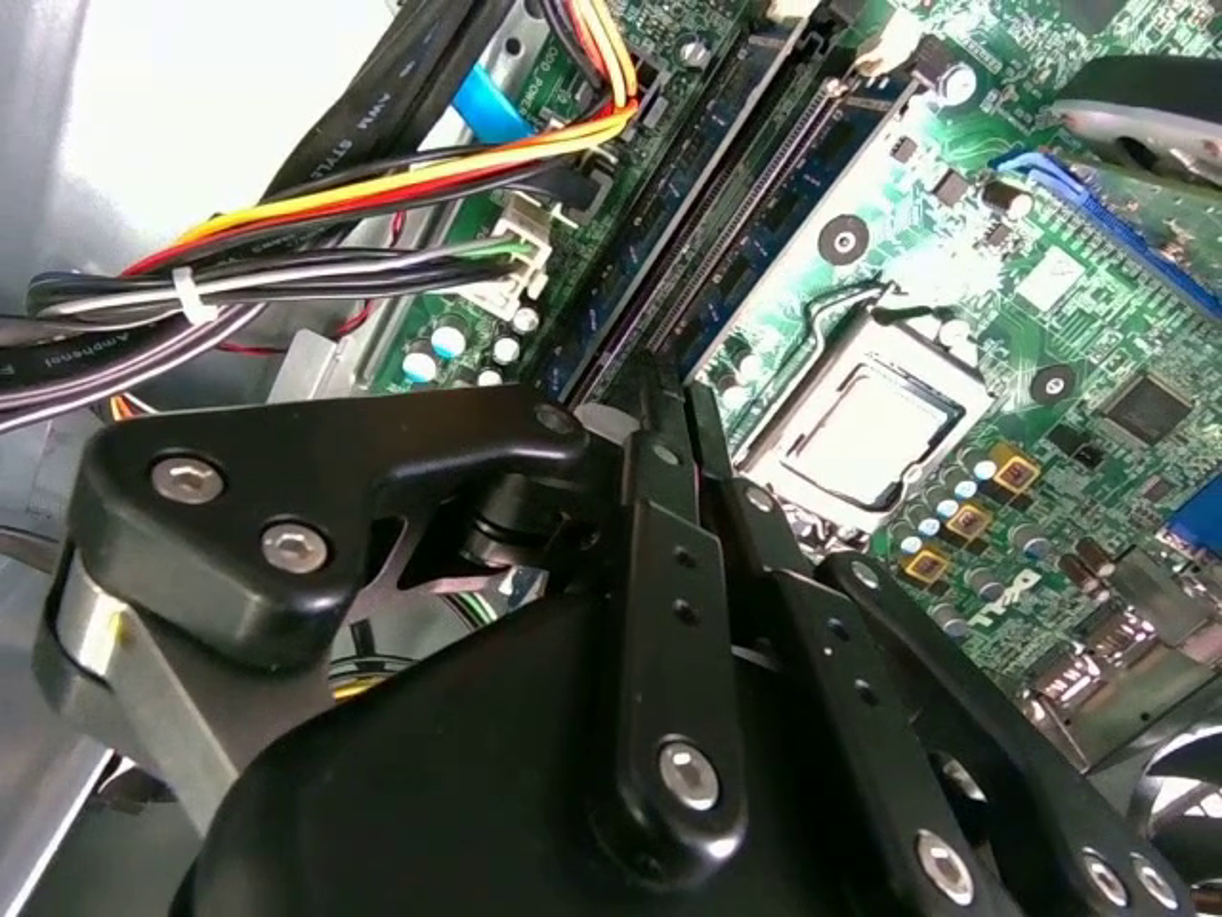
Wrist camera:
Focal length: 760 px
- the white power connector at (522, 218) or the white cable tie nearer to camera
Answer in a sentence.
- The white cable tie is nearer the lens.
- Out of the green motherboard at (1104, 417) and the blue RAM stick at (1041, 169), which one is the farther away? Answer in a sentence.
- It's the green motherboard.
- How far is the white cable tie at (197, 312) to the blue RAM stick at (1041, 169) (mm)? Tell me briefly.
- Just about 166 mm.
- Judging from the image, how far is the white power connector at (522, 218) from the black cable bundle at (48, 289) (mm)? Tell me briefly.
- Roughly 82 mm.
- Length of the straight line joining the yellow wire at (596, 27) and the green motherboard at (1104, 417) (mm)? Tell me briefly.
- Approximately 175 mm.
